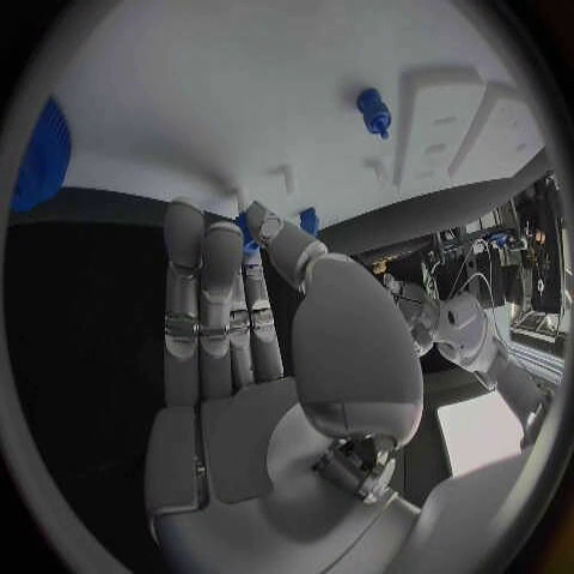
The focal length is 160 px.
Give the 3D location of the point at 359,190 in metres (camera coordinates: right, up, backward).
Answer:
(0.080, 0.081, -0.146)

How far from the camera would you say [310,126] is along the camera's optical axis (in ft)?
0.236

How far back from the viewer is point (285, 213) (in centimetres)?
17.3

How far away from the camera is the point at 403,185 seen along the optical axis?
0.134m

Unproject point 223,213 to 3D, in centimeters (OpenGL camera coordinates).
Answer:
(-5.7, 5.7, -14.3)

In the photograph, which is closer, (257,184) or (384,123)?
(384,123)

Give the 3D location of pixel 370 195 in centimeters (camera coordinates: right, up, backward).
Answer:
(9.9, 8.3, -15.6)

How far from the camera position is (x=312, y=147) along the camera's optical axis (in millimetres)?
88

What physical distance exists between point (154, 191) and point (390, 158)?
17.9 centimetres

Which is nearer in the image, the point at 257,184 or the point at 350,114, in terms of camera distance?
the point at 350,114

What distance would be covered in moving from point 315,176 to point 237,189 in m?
0.063

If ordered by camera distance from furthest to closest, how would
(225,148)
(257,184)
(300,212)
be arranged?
(300,212) > (257,184) > (225,148)

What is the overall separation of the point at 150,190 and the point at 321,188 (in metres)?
0.139

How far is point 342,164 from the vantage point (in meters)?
0.106

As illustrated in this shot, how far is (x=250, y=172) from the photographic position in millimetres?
101

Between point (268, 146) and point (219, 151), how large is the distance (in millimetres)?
29

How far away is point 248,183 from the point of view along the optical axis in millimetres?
112

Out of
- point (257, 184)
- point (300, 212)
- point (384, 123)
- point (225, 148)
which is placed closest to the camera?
point (384, 123)

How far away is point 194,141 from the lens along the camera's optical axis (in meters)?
0.064

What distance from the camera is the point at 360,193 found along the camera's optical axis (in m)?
0.150

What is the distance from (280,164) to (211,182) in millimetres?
50

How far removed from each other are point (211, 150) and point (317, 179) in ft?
0.282

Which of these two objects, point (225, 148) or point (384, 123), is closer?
point (384, 123)
